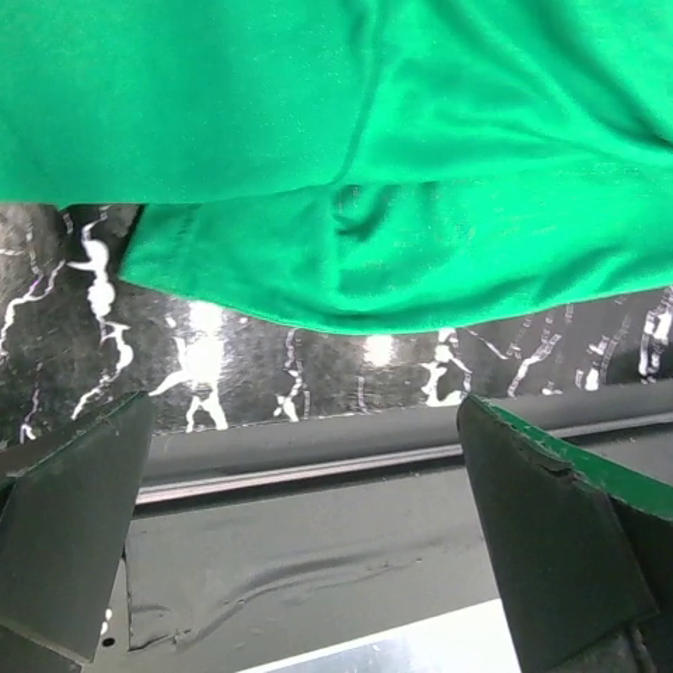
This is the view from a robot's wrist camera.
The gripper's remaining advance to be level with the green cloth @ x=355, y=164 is 3.6 inches.
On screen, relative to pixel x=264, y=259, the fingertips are lower.
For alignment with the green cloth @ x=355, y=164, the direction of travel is right.
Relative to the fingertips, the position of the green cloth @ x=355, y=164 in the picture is higher.
